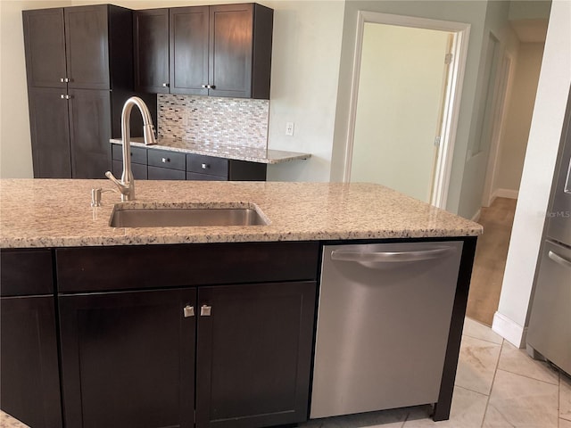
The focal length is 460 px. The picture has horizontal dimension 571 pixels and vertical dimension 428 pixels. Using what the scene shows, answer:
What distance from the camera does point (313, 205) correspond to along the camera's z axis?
1980 mm

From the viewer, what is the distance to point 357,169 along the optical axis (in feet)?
16.9

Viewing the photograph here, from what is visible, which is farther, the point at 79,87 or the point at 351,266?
the point at 79,87

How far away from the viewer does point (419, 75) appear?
470cm

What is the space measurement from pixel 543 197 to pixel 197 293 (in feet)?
6.40

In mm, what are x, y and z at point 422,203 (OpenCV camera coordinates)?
(643, -48, 2143)

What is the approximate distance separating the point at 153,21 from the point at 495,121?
456 cm

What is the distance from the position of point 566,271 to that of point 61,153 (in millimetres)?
4567

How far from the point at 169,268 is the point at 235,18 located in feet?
9.59

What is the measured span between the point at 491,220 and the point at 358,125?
2271mm

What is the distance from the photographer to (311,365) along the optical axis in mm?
1771

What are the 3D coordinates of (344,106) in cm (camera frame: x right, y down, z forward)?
(50, -90, 382)

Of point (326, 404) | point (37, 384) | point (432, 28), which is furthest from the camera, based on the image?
point (432, 28)

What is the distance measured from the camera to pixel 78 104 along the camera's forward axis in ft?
14.8

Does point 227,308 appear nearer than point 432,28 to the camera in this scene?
Yes

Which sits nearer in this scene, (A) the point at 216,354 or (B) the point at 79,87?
(A) the point at 216,354

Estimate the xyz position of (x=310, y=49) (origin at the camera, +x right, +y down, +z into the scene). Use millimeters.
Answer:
(213, -1377, 3814)

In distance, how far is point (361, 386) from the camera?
72.8 inches

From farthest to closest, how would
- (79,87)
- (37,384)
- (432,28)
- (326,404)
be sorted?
(79,87) > (432,28) > (326,404) > (37,384)

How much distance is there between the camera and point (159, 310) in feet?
5.12

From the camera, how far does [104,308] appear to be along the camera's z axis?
4.93 feet

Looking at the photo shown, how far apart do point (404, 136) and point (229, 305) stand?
375cm

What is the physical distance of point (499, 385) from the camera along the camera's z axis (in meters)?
2.28
